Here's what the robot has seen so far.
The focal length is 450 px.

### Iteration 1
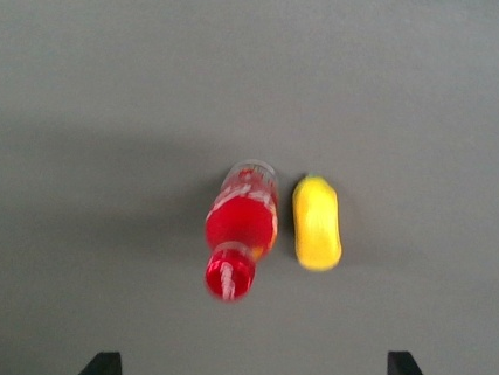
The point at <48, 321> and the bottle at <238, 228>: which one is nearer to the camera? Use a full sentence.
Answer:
Out of the point at <48, 321> and the bottle at <238, 228>, closest to the camera is the bottle at <238, 228>.
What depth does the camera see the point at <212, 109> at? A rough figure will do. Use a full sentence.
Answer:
By my estimate, the point at <212, 109> is 40 cm from the camera.
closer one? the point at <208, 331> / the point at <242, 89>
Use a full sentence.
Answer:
Comparing the point at <208, 331> with the point at <242, 89>, the nearer to the camera is the point at <242, 89>.
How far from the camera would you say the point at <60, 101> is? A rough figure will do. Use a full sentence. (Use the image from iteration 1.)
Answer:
Measured from the camera, the point at <60, 101> is 41 cm away.
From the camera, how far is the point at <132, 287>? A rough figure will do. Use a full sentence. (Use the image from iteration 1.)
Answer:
Looking through the camera, the point at <132, 287> is about 46 cm away.

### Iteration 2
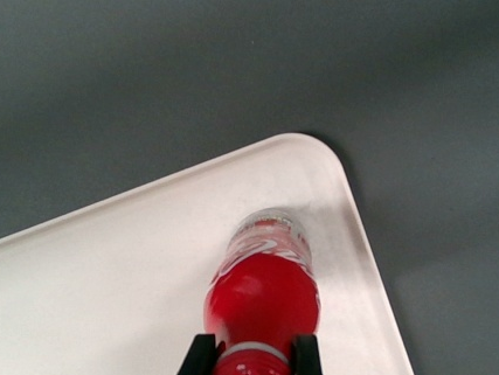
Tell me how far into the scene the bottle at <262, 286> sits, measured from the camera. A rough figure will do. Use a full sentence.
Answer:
The photo places the bottle at <262, 286> at a depth of 17 cm.
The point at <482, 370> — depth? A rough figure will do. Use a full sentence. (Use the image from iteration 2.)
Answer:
The point at <482, 370> lies at roughly 28 cm from the camera.
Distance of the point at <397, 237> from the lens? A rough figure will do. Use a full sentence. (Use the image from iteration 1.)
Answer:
From where the picture was taken, the point at <397, 237> is about 42 cm away.
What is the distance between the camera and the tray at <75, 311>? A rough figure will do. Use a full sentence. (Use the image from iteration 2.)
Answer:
Seen from the camera, the tray at <75, 311> lies at a depth of 32 cm.
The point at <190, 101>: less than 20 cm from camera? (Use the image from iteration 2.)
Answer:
no
